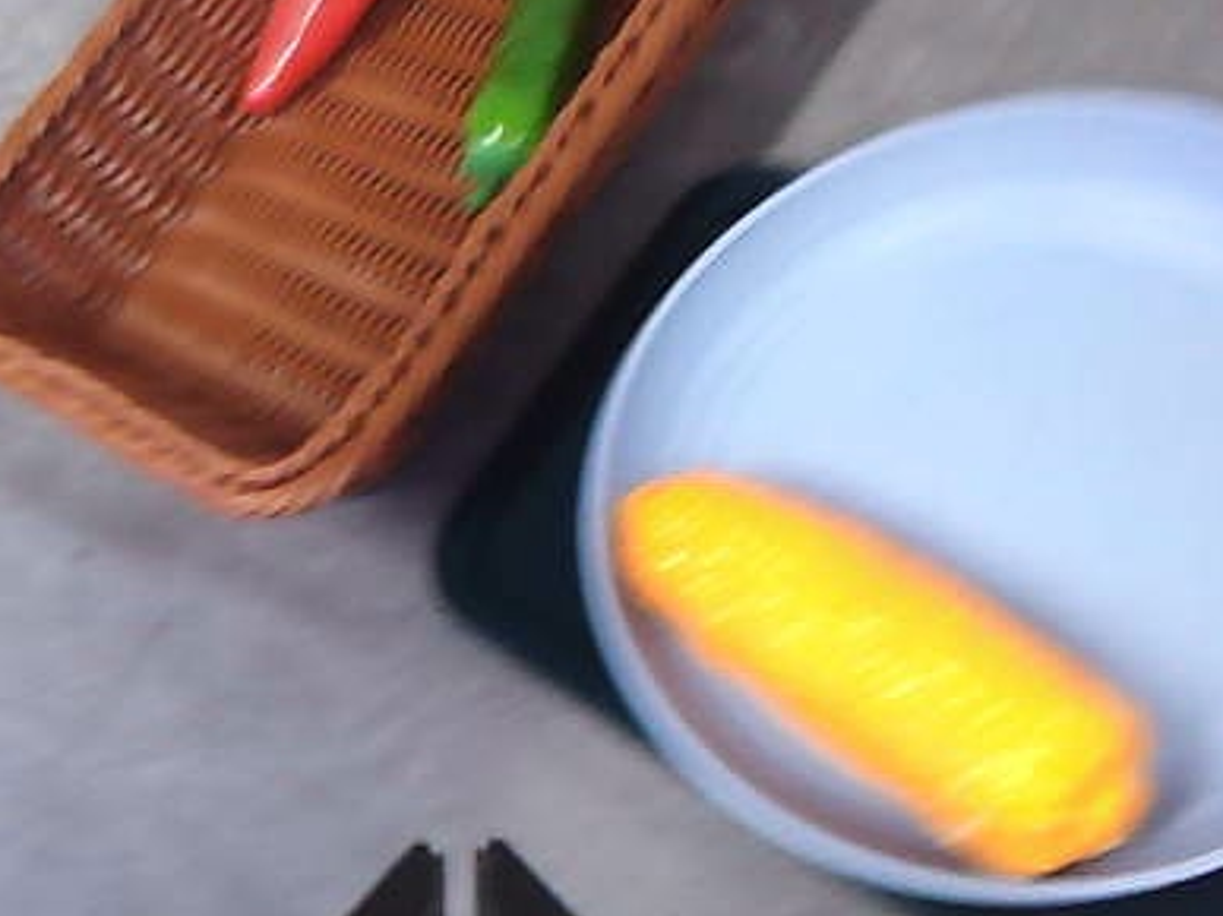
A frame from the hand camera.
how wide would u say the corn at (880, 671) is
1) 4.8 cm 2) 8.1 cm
1

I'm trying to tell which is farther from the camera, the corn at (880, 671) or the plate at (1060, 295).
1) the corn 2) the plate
2

